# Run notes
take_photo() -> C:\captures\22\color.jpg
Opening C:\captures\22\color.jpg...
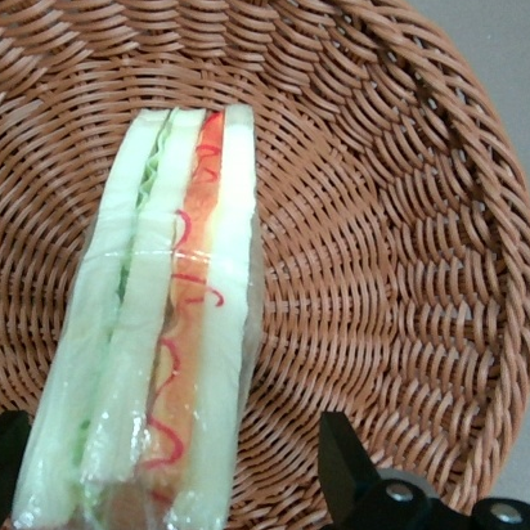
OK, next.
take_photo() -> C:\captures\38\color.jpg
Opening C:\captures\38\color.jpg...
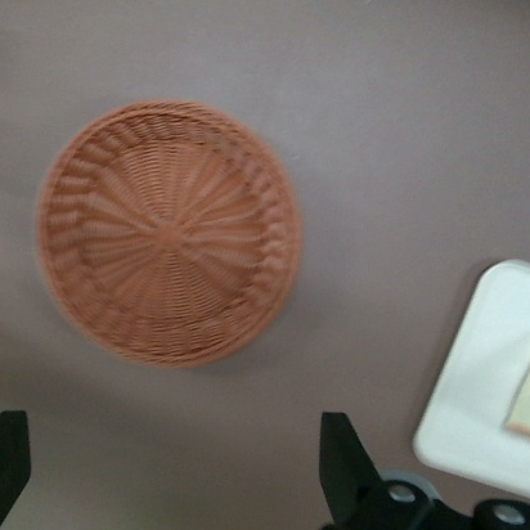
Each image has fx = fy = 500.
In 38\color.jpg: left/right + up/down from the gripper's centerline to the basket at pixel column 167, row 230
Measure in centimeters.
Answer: left by 4.2 centimeters, then up by 1.5 centimeters
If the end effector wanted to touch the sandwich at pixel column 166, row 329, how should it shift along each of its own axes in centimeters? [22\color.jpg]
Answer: left by 0.1 centimeters, then up by 3.9 centimeters, then back by 2.5 centimeters
